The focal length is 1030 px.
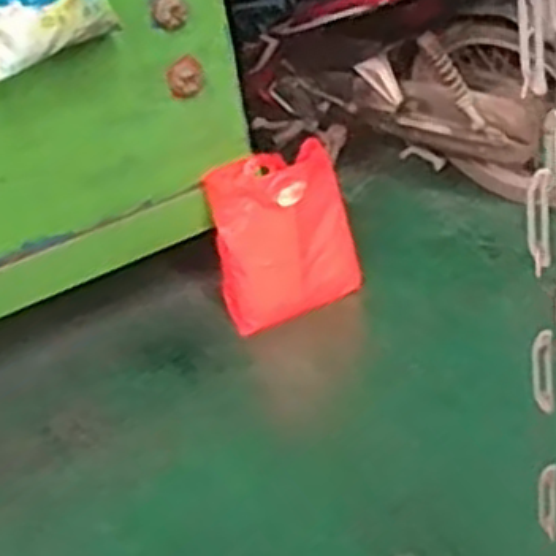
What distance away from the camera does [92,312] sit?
2.362 metres

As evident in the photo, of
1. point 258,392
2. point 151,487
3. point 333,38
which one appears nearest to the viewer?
point 151,487

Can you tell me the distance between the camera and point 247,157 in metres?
2.320

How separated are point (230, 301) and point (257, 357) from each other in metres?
0.136

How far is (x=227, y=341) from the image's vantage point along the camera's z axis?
90.73 inches

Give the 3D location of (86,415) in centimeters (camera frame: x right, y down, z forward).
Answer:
(-39.2, 28.4, 220.9)

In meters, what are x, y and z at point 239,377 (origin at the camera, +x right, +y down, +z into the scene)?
(-0.079, 0.212, 2.233)

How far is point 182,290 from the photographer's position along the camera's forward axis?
2.398m

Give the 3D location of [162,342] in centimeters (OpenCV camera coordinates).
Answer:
(-25.4, 14.3, 234.5)

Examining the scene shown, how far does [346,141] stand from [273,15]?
0.406 m

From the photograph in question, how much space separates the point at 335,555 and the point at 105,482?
0.511 meters

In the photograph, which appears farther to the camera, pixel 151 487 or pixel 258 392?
pixel 258 392

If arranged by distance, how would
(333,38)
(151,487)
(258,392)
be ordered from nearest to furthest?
(151,487)
(258,392)
(333,38)

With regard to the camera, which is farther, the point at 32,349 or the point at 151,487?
the point at 32,349

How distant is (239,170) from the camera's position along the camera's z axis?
2.291 metres

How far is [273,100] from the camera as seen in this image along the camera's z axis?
109.18 inches

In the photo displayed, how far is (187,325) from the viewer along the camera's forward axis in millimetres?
2362

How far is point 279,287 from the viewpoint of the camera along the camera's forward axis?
2.270 m

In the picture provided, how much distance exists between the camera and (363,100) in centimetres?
254.7

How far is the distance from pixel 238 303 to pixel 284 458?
43.2 centimetres

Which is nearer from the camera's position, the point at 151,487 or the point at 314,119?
the point at 151,487

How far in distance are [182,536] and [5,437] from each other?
550 millimetres

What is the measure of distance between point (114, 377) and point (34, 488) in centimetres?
32.4
